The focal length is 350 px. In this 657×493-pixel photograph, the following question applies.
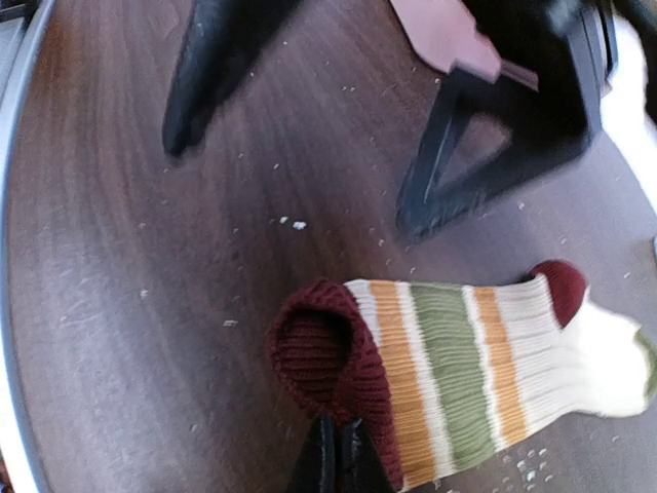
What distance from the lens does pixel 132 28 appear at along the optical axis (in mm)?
172

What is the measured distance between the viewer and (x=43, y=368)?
0.09 metres

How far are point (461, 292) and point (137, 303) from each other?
5.53 inches

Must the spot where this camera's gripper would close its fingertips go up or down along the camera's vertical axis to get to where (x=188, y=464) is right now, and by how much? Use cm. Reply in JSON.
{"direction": "down", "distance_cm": 1.8}

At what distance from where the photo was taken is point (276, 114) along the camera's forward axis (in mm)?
174

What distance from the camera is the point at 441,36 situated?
232 mm

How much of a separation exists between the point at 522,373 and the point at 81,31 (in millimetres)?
331

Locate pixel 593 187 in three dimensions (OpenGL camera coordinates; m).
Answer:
(0.275, 0.060, -0.293)

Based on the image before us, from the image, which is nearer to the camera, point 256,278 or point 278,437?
point 278,437

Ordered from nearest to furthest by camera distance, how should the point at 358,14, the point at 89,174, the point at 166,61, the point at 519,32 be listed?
the point at 519,32, the point at 89,174, the point at 166,61, the point at 358,14

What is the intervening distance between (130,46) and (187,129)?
16.9 centimetres

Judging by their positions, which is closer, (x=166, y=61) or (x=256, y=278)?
(x=256, y=278)

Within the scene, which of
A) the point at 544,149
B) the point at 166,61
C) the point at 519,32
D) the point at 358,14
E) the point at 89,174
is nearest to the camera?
the point at 519,32

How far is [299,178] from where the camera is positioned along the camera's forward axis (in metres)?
0.16

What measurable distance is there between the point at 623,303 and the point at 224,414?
310 millimetres

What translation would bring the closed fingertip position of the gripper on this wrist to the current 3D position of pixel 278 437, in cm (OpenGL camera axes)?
(-2.1, -1.2, -1.5)

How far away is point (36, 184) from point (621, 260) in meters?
0.43

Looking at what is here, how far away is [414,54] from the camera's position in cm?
26.4

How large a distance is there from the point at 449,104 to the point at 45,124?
0.19m

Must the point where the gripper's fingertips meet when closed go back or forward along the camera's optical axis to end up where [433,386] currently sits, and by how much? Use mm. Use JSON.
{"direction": "forward", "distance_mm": 38}

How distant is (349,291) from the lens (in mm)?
137

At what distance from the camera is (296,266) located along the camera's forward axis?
0.14 metres

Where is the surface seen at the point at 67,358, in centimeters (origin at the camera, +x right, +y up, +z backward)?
(-9.2, -4.0, -9.2)

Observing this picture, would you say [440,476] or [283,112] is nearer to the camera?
[440,476]

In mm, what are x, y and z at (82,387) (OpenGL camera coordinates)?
(-85, -49, -90)

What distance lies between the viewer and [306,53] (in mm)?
211

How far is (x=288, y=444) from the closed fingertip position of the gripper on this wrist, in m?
0.03
